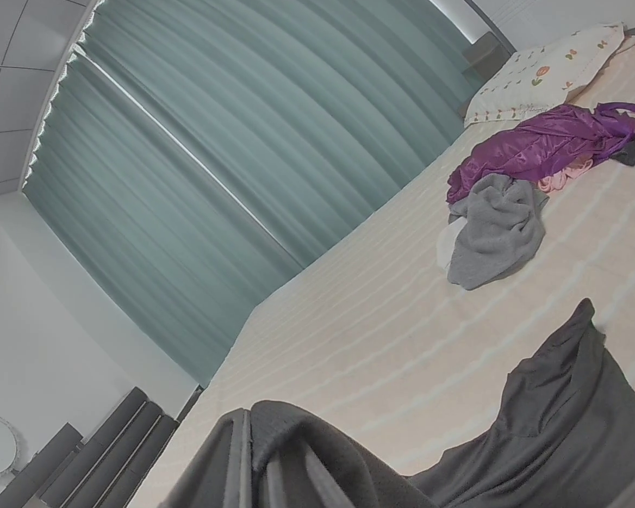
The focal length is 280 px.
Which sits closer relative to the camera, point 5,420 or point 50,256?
point 5,420

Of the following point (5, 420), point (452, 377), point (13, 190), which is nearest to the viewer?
point (452, 377)

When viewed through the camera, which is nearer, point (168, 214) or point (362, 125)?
point (362, 125)

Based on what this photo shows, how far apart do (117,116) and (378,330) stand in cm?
219.4

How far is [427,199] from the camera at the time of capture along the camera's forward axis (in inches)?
38.55

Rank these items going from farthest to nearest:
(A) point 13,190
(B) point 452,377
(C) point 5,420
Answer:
(A) point 13,190 > (C) point 5,420 > (B) point 452,377

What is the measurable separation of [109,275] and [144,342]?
719 mm

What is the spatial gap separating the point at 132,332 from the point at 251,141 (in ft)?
6.510

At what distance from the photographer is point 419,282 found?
618mm

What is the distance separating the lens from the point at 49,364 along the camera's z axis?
5.046 ft

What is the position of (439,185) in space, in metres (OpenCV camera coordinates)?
(0.440, -0.239, 0.992)

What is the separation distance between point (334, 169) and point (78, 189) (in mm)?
2131

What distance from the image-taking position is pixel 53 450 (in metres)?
1.091

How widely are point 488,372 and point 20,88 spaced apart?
2965 mm

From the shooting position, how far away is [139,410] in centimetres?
184.5

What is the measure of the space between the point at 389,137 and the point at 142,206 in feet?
5.764

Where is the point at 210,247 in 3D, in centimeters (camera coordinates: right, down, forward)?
(-75.0, -5.2, 189.8)

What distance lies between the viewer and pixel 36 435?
46.08 inches

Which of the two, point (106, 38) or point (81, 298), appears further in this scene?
point (81, 298)

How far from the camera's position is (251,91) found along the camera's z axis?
1.525 meters

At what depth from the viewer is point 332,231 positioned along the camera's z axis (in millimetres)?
1782

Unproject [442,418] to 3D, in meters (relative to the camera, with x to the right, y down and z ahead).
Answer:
(0.167, 0.200, 0.320)

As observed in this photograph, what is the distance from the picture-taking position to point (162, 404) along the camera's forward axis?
199.6cm
